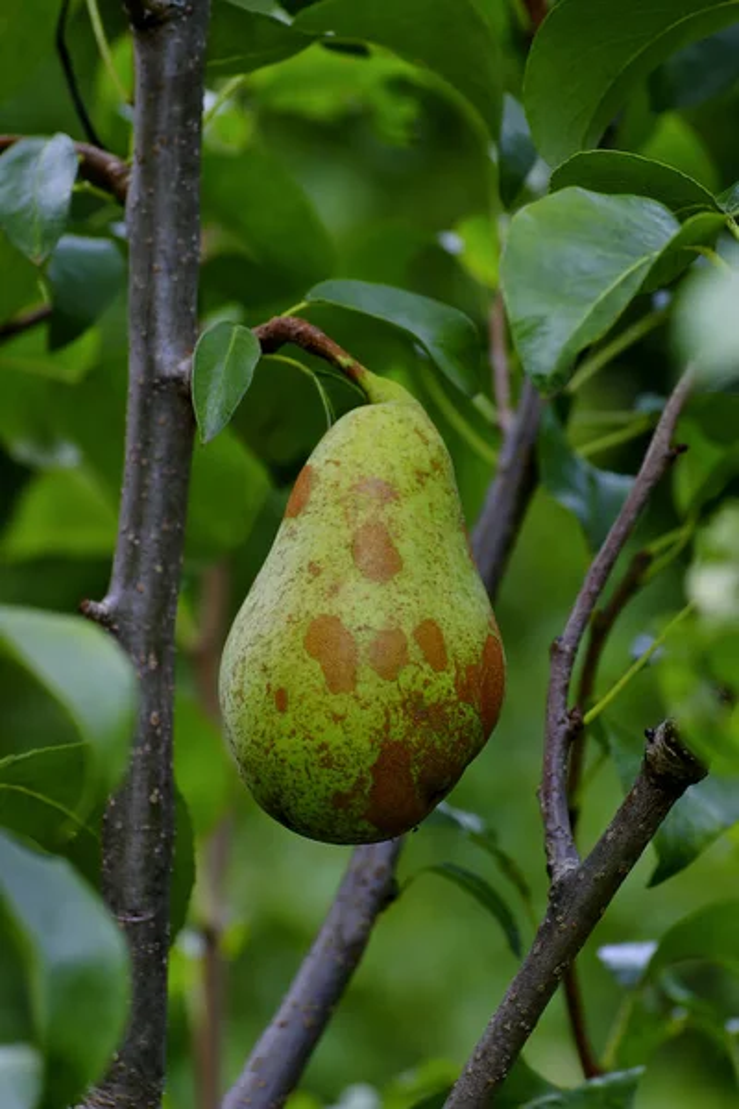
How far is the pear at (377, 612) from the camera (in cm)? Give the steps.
Endpoints: (438, 429), (267, 815)
True span ≈ 8.3 cm
Span in pixels = sqrt((438 - 267)^2 + (815 - 429)^2) = 422 px
Focal length ≈ 4170 px
Depth = focal length * true span / span in pixels = 4170 * 8.3 / 422 = 82.0 cm
